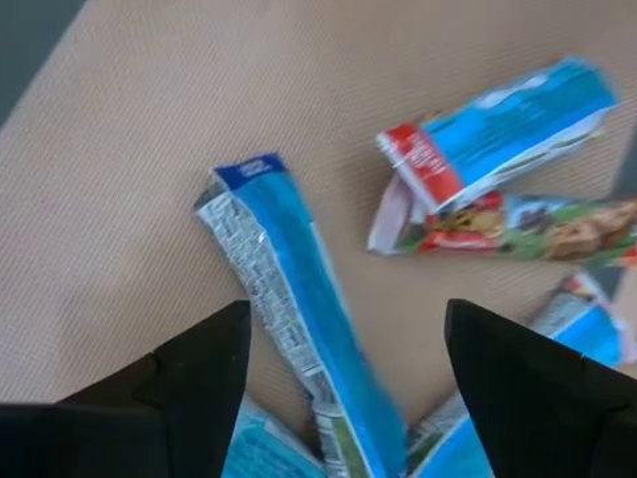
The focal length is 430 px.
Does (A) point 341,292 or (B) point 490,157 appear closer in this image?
(B) point 490,157

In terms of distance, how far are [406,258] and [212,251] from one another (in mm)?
82

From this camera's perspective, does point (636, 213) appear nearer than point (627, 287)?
Yes

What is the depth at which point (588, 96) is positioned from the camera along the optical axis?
0.591ft

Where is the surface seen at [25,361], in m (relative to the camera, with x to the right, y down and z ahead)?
(-0.099, 0.042, 0.138)

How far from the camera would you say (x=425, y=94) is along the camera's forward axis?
19.5cm

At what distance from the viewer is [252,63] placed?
0.171m

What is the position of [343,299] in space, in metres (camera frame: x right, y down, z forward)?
(0.009, 0.022, 0.159)

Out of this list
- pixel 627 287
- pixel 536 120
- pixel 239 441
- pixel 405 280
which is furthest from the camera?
pixel 627 287

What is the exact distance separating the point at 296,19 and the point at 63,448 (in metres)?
0.180

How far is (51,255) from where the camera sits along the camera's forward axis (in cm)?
14.3

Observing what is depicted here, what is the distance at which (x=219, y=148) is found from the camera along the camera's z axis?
6.48 inches

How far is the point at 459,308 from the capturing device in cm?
10.1

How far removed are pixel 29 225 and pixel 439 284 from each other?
16.2 centimetres

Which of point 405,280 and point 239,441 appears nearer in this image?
point 239,441

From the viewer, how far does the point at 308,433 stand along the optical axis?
0.167 m

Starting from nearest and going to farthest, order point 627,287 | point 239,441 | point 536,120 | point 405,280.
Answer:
point 239,441, point 536,120, point 405,280, point 627,287

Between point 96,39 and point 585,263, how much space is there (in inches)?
8.86

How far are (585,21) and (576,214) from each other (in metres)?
0.115

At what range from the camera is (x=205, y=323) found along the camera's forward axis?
0.289ft

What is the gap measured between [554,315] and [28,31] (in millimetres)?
243

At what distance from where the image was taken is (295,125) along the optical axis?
0.574 feet

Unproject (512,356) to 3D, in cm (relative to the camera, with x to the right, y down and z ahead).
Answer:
(3.4, 2.1, 7.8)
